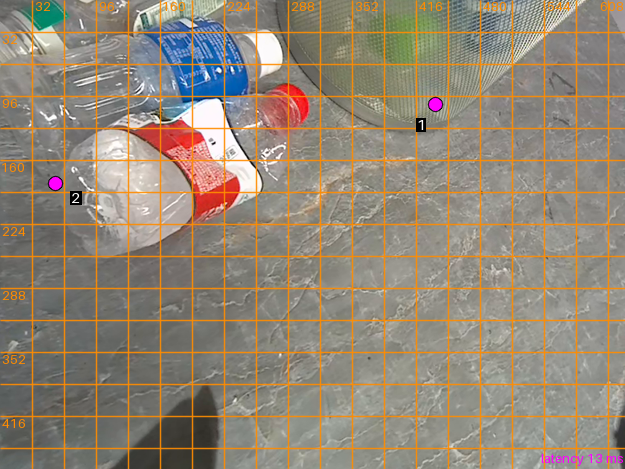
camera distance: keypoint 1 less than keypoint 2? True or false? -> false
